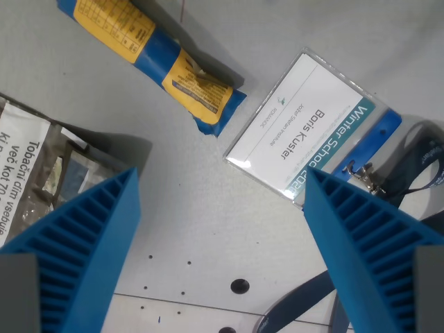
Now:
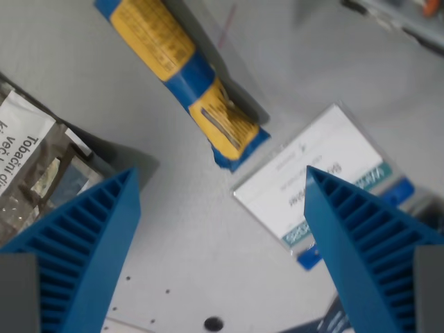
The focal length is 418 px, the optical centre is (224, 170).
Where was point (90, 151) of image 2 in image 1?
[86, 144]
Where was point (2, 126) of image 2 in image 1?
[5, 137]
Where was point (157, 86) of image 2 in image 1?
[133, 71]
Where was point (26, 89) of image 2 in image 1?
[19, 98]
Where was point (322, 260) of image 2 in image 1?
hidden
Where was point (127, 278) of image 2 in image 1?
[150, 256]
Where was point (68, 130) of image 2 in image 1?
[63, 129]
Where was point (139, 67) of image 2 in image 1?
[112, 57]
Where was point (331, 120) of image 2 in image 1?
[304, 69]
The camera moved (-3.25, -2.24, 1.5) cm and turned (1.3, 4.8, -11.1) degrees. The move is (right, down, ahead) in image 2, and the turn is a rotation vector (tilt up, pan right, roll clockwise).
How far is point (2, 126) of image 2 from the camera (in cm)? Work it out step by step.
Match in image 1: (5, 137)
Lens distortion: small
With the camera's turn undone = (5, 137) rotated by (-1.3, -4.8, 11.1) degrees = (-31, 98)
Disparity in x = -31 - 2 = -33 px
Pixels from centre = -31 - 224 = -255 px
Depth = (focal length × move right - pixels from centre × move ahead) / disparity = (418 × (-3.25) - (-255) × 1.5) / (-33) = (-1358.5 - (-382.5)) / (-33) = -976 / (-33) = 29.6 cm
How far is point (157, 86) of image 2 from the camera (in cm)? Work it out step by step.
Match in image 1: (133, 71)
Lens distortion: small
With the camera's turn undone = (133, 71) rotated by (-1.3, -4.8, 11.1) degrees = (117, 60)
Disparity in x = 117 - 157 = -40 px
Pixels from centre = 117 - 224 = -107 px
Depth = (focal length × move right - pixels from centre × move ahead) / disparity = (418 × (-3.25) - (-107) × 1.5) / (-40) = (-1358.5 - (-160.5)) / (-40) = -1198 / (-40) = 29.9 cm
